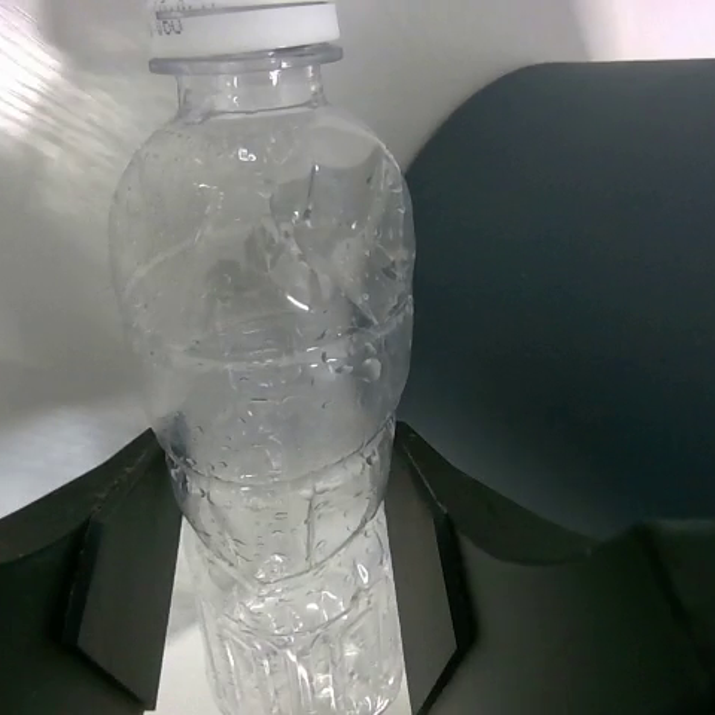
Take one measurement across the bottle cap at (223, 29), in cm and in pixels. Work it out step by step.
Physical span ≈ 3.2 cm
Edge pixels: (151, 29), (338, 29)
Span in pixels = 338 − 151 = 187 px
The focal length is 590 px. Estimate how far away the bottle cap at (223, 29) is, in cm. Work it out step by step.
Depth = focal length × physical span ÷ span in pixels = 590 × 3.2 ÷ 187 = 10.1 cm
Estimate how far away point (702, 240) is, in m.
0.12
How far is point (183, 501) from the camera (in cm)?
12.4
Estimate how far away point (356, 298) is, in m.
0.11
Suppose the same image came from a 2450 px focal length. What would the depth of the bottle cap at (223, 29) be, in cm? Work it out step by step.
Depth = focal length × physical span ÷ span in pixels = 2450 × 3.2 ÷ 187 = 41.9 cm
